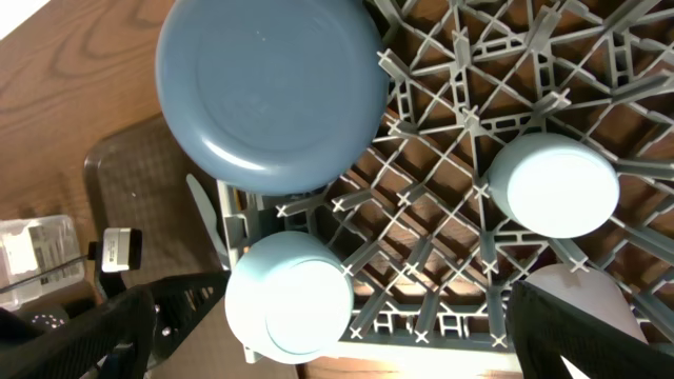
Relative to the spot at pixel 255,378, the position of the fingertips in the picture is higher.
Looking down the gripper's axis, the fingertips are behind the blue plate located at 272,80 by 0.186 meters.
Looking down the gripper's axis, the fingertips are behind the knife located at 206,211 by 0.312 meters.
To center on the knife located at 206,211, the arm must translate left.
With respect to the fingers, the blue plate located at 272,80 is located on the left.
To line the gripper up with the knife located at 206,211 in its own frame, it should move 0.164 meters left and 0.137 meters down.
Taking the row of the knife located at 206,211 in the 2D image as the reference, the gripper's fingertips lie below it.
